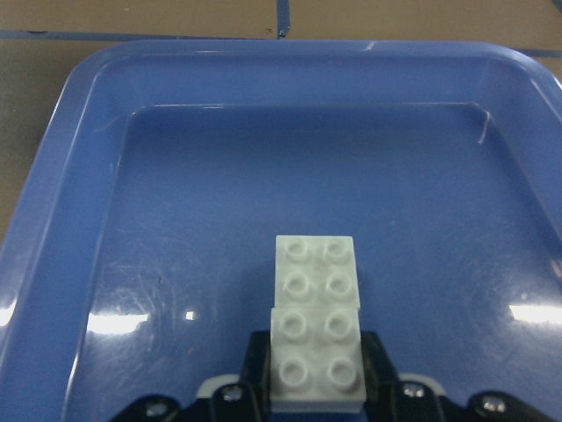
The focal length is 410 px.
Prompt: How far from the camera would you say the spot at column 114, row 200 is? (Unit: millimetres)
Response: 202 mm, roughly.

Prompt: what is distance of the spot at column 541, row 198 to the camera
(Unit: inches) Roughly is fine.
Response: 8 in, roughly.

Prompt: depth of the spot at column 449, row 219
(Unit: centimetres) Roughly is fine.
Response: Depth: 20 cm.

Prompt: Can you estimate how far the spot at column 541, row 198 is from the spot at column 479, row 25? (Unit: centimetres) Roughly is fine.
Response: Around 18 cm.

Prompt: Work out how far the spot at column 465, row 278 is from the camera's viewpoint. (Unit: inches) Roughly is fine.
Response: It's 7 in away.

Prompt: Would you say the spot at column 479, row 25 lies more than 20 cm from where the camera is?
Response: Yes.

